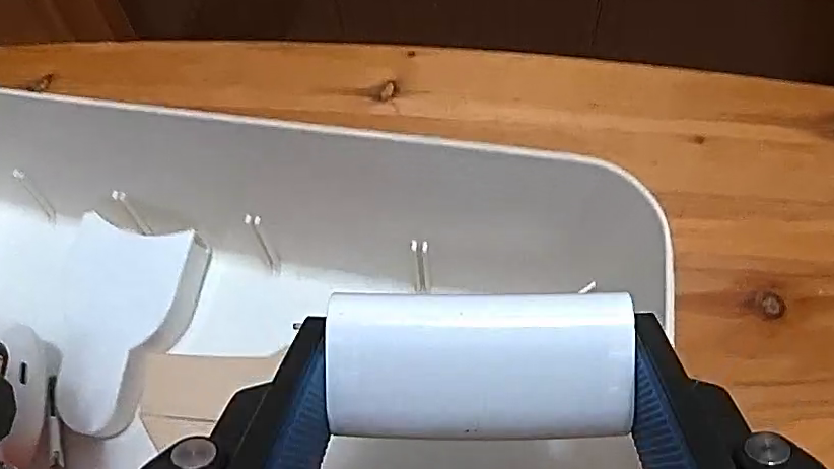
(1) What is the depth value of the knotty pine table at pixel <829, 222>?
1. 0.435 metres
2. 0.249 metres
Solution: 2
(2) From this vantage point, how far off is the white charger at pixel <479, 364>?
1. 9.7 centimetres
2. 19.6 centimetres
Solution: 1
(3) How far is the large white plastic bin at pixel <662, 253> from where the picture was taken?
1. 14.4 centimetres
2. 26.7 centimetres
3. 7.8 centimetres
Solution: 1
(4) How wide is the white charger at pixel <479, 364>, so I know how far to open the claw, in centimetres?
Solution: 2.4 centimetres.
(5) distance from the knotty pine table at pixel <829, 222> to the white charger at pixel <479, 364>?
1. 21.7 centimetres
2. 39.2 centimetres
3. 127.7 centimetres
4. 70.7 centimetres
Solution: 1
